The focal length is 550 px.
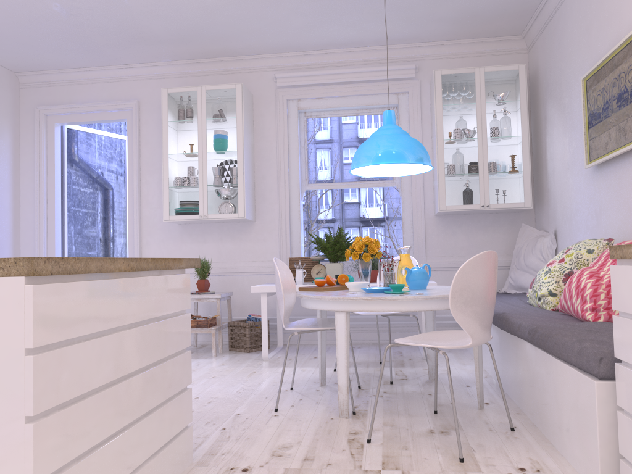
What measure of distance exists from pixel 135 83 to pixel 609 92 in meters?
4.53

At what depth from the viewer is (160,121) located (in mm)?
5760

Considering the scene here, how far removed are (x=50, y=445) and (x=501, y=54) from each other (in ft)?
17.2

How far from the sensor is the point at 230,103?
526cm

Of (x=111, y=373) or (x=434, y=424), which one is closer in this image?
(x=111, y=373)

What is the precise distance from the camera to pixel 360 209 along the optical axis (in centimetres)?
880

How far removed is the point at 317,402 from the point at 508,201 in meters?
2.75

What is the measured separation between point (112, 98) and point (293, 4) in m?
2.43

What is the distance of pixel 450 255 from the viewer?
533 centimetres

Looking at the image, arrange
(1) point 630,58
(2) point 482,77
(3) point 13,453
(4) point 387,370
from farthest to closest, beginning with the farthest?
(2) point 482,77, (4) point 387,370, (1) point 630,58, (3) point 13,453

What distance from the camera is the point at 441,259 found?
5.33 m

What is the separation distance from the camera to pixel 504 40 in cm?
529

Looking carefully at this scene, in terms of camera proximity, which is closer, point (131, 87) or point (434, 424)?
point (434, 424)

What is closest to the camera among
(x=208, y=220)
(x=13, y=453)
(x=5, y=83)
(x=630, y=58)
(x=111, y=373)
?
(x=13, y=453)

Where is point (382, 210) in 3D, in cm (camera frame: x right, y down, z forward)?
(107, -43, 875)

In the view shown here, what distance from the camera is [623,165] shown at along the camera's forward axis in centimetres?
328

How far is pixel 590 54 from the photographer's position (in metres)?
3.74

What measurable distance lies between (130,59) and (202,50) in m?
0.80

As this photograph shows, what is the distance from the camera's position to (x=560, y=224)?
451 cm

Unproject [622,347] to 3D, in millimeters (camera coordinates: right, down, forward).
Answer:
(972, 351, 1737)

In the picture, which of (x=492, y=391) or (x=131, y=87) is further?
(x=131, y=87)

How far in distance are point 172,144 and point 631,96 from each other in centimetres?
389

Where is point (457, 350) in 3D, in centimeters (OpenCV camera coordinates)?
(123, 100, 479)
